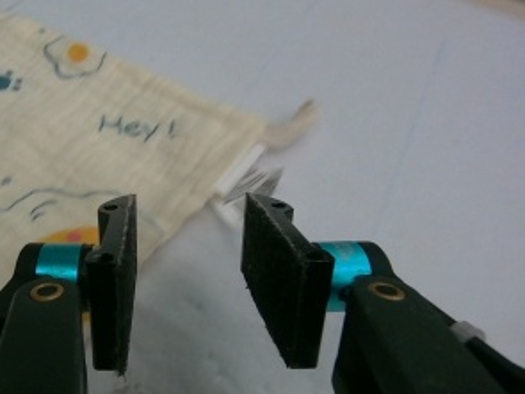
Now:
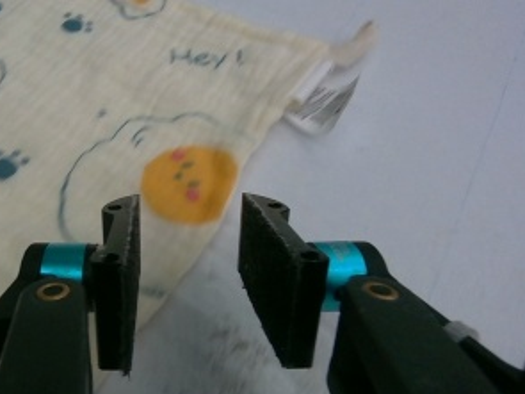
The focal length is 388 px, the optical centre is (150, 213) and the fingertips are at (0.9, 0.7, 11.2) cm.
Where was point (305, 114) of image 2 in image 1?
[229, 199]
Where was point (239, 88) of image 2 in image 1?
[166, 165]
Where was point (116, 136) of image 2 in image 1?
[13, 207]
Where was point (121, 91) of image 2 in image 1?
[36, 159]
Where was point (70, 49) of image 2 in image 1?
out of view
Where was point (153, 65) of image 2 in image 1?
[79, 131]
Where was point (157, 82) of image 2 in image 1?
[78, 152]
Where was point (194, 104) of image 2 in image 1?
[113, 179]
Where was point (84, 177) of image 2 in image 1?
out of view
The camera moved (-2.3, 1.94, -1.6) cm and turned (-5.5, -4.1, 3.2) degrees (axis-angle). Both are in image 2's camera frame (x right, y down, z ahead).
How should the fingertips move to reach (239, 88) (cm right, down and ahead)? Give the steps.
Same point in image 1: (166, 165)
Lens distortion: small
Corrected for the turn = (166, 165) rotated by (5.5, 4.1, -3.2) degrees = (191, 125)
Disparity in x = 191 − 239 = -48 px
Pixels from centre = 191 − 150 = 41 px
Depth = (focal length × move right − pixels from centre × move ahead) / disparity = (388 × (-2.3) − 41 × (-1.6)) / (-48) = (-892.4 − (-65.6)) / (-48) = -826.8 / (-48) = 17.2 cm
Right of the camera = (x − centre x) × depth / focal length = (239 − 150) × 17.2 / 388 = 3.9 cm
Down from the camera = (y − centre y) × depth / focal length = (88 − 213) × 17.2 / 388 = -5.5 cm
Offset = (right, down, depth) − fingertips = (3.9, -5.5, 17.2) − (0.9, 0.7, 11.2) = (3.0, -6.2, 6.0) cm
Between the fingers? no
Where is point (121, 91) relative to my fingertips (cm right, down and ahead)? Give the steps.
Same point in image 1: (36, 159)
Lens distortion: small
Corrected for the turn = (36, 159) rotated by (5.5, 4.1, -3.2) degrees = (60, 128)
Disparity in x = 60 − 121 = -61 px
Pixels from centre = 60 − 150 = -90 px
Depth = (focal length × move right − pixels from centre × move ahead) / disparity = (388 × (-2.3) − (-90) × (-1.6)) / (-61) = (-892.4 − 144) / (-61) = -1036.4 / (-61) = 17.0 cm
Right of the camera = (x − centre x) × depth / focal length = (121 − 150) × 17.0 / 388 = -1.3 cm
Down from the camera = (y − centre y) × depth / focal length = (91 − 213) × 17.0 / 388 = -5.3 cm
Offset = (right, down, depth) − fingertips = (-1.3, -5.3, 17.0) − (0.9, 0.7, 11.2) = (-2.2, -6.0, 5.8) cm
Between the fingers? no
